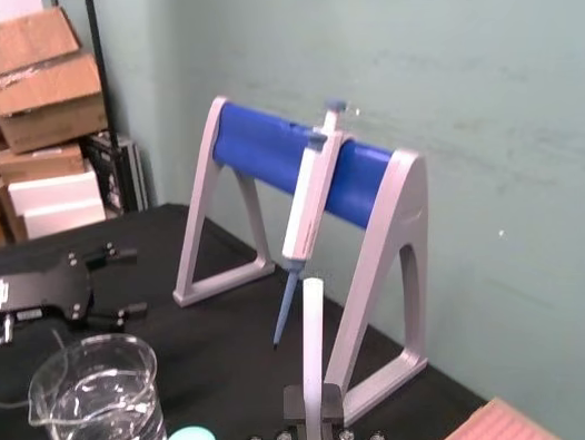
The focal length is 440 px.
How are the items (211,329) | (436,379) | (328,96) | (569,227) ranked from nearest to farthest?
(436,379) → (211,329) → (569,227) → (328,96)

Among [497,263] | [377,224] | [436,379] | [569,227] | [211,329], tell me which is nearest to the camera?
[377,224]

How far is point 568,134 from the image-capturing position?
22.89 inches

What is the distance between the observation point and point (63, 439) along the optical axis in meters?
0.304

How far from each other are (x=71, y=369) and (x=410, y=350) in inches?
13.73

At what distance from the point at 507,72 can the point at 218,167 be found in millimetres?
421

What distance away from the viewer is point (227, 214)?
4.437ft

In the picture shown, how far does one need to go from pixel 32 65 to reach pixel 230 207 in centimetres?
91.2

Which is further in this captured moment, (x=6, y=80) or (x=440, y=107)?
(x=6, y=80)

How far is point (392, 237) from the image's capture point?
1.181 feet

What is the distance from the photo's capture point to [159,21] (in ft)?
4.313

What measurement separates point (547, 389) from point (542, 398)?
0.077 feet

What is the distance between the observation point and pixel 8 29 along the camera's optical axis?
1.476 meters

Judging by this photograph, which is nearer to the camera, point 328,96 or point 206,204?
point 206,204

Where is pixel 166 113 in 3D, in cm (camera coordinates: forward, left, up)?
(145.3, 41.7, 35.1)

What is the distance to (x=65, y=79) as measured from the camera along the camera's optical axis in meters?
1.571

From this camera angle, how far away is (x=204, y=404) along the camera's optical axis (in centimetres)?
44.8

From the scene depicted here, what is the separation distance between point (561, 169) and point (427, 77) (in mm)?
245

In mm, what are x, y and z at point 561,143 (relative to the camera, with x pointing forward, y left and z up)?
(591, -358, 102)

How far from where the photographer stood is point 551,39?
0.570 m

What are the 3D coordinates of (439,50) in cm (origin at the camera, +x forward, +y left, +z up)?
(68.4, -22.6, 25.9)

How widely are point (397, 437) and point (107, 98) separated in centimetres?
101.0

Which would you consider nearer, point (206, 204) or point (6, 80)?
point (206, 204)
